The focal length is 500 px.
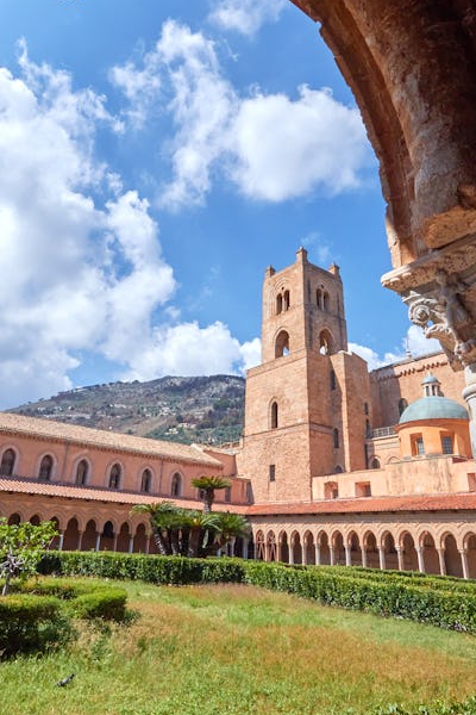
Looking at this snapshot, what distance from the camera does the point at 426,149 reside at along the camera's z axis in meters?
2.33

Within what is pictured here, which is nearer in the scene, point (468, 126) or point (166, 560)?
point (468, 126)

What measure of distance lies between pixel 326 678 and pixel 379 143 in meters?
7.34

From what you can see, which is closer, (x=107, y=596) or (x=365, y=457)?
(x=107, y=596)

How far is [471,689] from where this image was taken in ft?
23.5

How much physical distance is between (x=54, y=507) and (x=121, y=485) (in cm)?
643

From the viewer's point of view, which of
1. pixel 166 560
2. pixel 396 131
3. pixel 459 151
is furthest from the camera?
pixel 166 560

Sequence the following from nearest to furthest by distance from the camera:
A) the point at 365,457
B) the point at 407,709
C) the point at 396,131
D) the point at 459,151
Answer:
the point at 459,151 < the point at 396,131 < the point at 407,709 < the point at 365,457

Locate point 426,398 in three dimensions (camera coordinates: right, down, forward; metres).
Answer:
(10.25, 2.19, 27.97)

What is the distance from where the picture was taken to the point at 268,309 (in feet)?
129

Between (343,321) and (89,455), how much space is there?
21.3 metres

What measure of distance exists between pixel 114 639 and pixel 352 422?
2648 centimetres

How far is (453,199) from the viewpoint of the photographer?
2.22 meters

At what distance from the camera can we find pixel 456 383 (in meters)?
32.7

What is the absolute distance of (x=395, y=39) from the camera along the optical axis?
2496 millimetres

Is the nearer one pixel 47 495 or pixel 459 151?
pixel 459 151

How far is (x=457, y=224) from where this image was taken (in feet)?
7.61

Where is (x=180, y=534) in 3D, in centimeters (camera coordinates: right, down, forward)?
(-277, 834, 2415)

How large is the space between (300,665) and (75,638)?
155 inches

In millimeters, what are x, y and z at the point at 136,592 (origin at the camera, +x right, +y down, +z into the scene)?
(-3123, 7137, 15563)

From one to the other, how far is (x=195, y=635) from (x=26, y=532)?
4.82 m

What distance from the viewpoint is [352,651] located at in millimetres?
9245

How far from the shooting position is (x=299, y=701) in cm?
647
